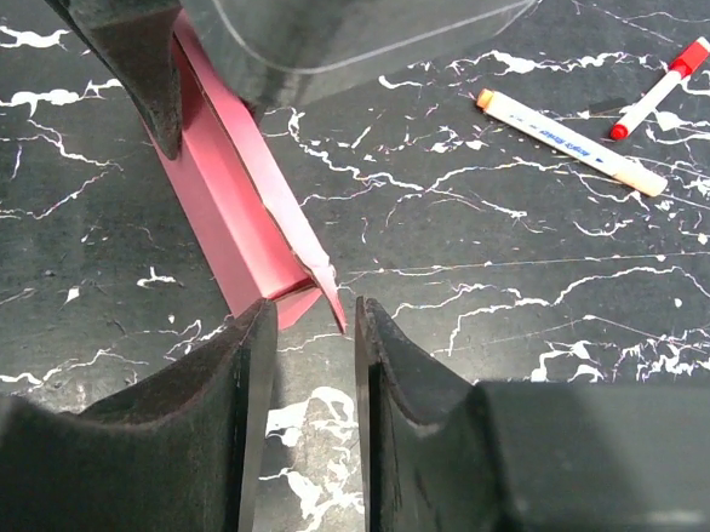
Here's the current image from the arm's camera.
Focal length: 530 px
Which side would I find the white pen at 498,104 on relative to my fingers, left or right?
right

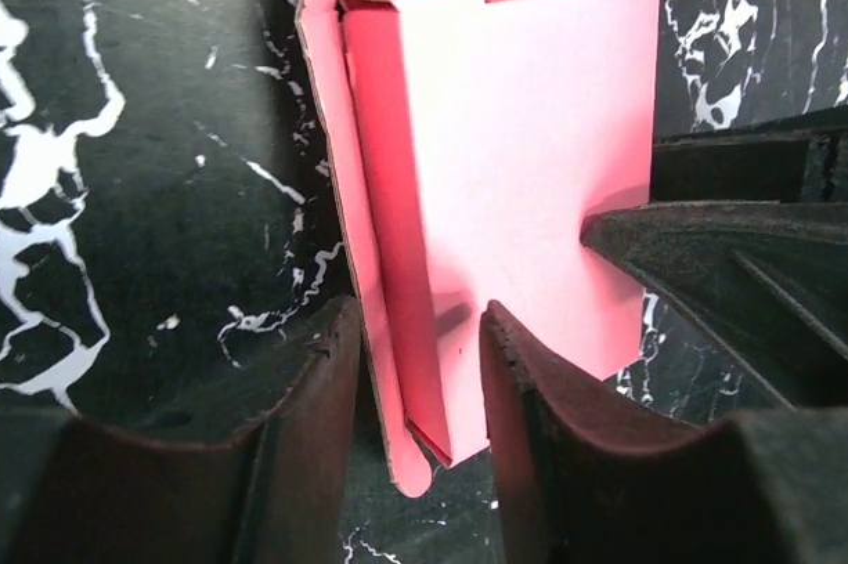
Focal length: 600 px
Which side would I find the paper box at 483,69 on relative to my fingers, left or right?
right

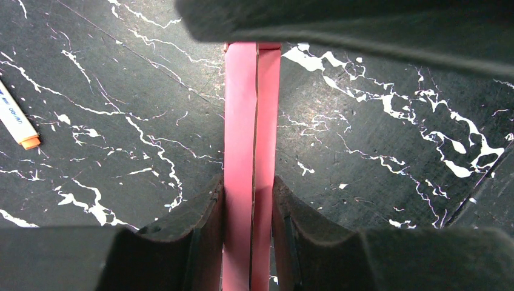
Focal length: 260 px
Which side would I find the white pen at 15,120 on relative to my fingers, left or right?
left

